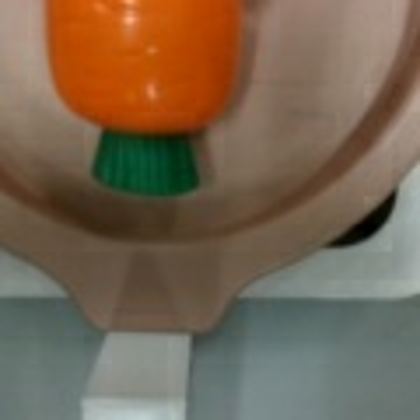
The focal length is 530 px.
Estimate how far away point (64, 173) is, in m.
0.121
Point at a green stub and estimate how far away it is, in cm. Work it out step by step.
Pixel: (145, 162)
Edges: (96, 161), (194, 168)
Size in pixels = √((194 - 96)² + (168 - 161)²) = 98 px
Real size ≈ 1.9 cm
Distance from the camera = focal length · real size / size in pixels = 530 · 1.9 / 98 = 10.3 cm
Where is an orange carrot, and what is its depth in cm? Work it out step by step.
Pixel: (145, 61)
Edges: (64, 98), (225, 98)
Size in pixels = 225 - 64 = 161 px
Real size ≈ 2.8 cm
Distance from the camera = focal length · real size / size in pixels = 530 · 2.8 / 161 = 9.2 cm
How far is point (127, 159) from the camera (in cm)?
10.1
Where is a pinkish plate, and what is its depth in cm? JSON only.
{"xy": [306, 176], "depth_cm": 12.1}
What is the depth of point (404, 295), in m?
0.142
